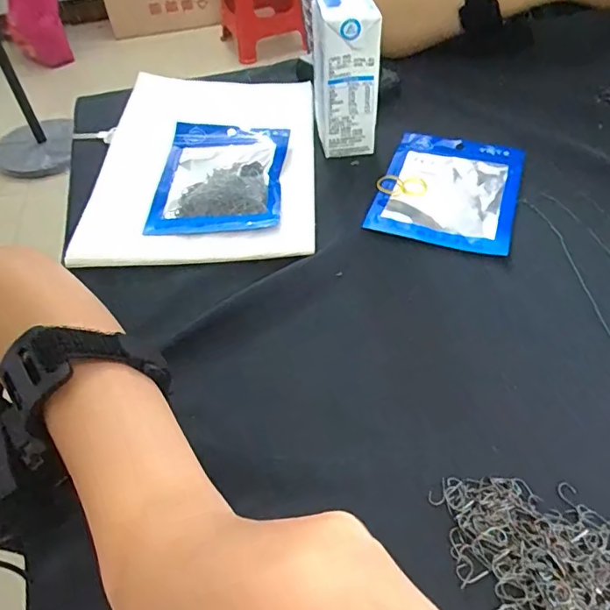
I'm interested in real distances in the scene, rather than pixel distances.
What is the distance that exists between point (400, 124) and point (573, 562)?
39.0 cm

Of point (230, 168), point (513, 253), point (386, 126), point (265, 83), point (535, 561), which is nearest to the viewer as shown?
point (535, 561)

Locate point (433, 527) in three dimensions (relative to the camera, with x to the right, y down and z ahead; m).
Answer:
(0.057, 0.099, 0.222)

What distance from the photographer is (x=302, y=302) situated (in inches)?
12.20

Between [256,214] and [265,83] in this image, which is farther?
[265,83]

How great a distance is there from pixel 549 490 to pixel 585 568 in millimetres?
33

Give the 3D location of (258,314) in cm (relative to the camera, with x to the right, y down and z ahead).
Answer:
(-2.8, 0.6, 30.4)

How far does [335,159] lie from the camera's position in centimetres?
41.7

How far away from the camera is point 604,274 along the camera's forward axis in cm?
31.5

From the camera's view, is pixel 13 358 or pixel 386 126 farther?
pixel 386 126

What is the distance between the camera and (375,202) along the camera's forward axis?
1.218 feet

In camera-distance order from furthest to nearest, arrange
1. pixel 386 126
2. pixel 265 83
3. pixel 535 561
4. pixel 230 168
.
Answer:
pixel 265 83 → pixel 386 126 → pixel 230 168 → pixel 535 561

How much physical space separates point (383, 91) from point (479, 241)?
0.215m

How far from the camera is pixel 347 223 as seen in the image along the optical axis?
35.5cm

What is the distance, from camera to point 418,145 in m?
0.420

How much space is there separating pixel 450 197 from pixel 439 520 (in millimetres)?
243

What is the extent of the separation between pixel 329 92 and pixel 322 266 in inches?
5.79

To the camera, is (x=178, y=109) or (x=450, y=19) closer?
(x=450, y=19)

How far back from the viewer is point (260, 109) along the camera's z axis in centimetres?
55.7

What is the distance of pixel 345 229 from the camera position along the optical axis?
0.351 meters

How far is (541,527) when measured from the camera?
0.218 meters

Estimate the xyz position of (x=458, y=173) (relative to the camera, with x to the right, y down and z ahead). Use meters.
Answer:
(0.121, -0.103, 0.390)

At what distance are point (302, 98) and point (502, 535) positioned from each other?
481 mm
